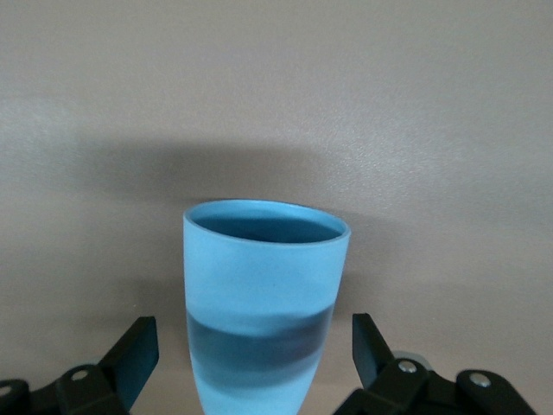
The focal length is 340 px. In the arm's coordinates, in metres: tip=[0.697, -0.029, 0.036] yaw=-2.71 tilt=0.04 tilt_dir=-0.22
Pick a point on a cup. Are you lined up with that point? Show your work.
Cup: pixel (263, 303)
Spot straight below the gripper: (256, 330)
Gap right in the image ≈ 0.005 m
Gap up in the image ≈ 0.022 m
Image right, in the arm's axes = (cos(yaw), sin(yaw)) = (cos(-2.71), sin(-2.71)) = (-0.908, -0.418)
Image up, in the arm's axes = (-sin(yaw), cos(yaw)) = (0.418, -0.908)
Move = gap right · image right + gap up · image up = 0.005 · (-0.908, -0.418) + 0.022 · (0.418, -0.908) = (0.005, -0.022) m
Goal = tip + move = (0.697, -0.029) + (0.005, -0.022) = (0.702, -0.051) m
Length of the move = √(0.005² + (-0.022)²) = 0.023 m
Lined up (within 0.02 m)? 0.023 ≥ 0.02, so no
